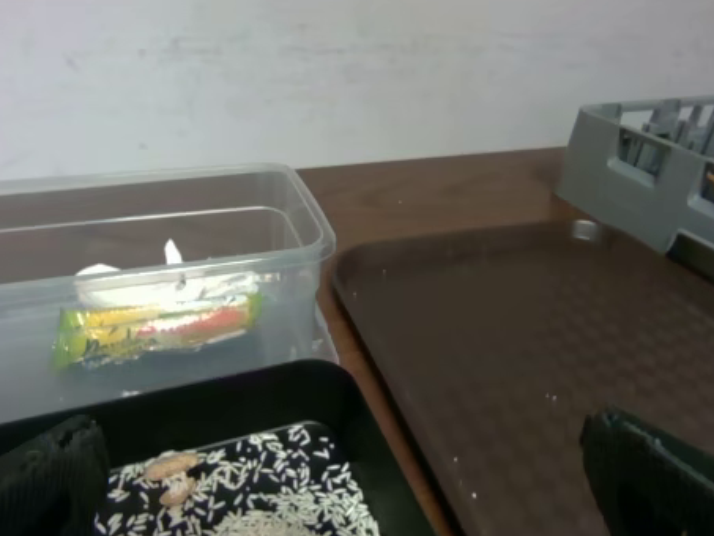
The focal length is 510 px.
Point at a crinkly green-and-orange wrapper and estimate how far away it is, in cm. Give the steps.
Location: (107, 335)
Edge pixels: (57, 339), (255, 322)
Size in pixels = √((255 − 57)² + (339 − 322)²) = 199 px
Real size ≈ 9.8 cm
Depth = focal length × real size ÷ size in pixels = 510 × 9.8 ÷ 199 = 25.1 cm
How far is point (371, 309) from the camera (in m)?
0.392
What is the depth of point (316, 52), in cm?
56.1
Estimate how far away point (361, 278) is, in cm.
42.7
